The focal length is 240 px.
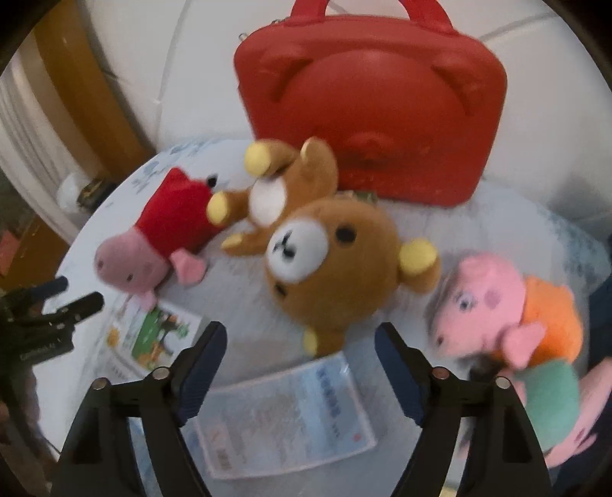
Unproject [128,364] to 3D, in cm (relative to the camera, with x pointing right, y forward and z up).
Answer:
(-22.1, 22.2, -13.5)

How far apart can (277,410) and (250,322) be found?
95mm

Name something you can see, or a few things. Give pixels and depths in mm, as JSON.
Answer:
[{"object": "pale blue printed leaflet", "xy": [287, 413], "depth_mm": 180}]

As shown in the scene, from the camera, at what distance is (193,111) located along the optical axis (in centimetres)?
44.4

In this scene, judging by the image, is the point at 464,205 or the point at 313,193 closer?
the point at 313,193

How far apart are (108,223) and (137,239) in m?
0.28

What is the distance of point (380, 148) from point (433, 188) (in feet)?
0.29

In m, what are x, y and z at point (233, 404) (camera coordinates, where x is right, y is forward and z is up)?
(-0.064, 0.188, -0.139)

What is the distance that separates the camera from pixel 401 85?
0.15m

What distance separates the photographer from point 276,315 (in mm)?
235

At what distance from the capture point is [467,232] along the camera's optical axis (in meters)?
0.25

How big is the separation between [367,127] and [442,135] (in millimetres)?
75

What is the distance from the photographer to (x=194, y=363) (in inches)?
3.10

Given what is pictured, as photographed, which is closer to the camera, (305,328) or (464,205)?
(305,328)

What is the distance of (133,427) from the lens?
0.585 feet

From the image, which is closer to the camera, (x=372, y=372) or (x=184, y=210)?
(x=372, y=372)

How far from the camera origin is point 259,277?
259 millimetres

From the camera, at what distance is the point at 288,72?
0.17m
